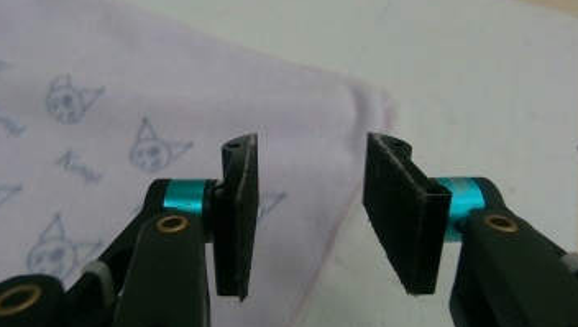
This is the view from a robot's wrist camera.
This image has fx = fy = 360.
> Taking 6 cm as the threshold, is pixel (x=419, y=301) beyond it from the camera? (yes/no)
yes
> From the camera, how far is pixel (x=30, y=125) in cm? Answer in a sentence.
The depth of pixel (x=30, y=125) is 18.1 cm.
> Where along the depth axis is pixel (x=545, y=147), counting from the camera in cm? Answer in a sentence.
The camera sees pixel (x=545, y=147) at a depth of 18.5 cm.
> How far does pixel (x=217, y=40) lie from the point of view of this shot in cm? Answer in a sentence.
In camera coordinates, pixel (x=217, y=40) has a depth of 22.3 cm.
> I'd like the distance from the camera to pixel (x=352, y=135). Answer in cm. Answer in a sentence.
Pixel (x=352, y=135) has a depth from the camera of 18.5 cm.
